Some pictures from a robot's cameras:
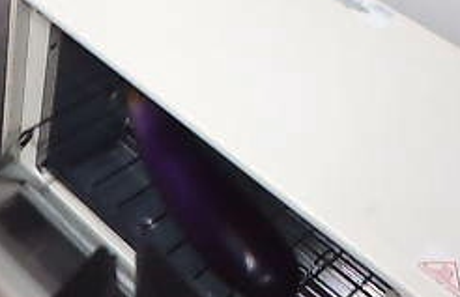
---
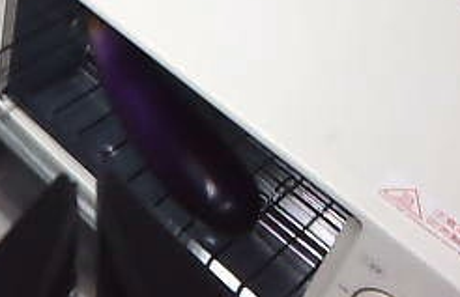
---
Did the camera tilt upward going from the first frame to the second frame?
no
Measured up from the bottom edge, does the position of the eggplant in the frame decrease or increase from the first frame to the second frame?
increase
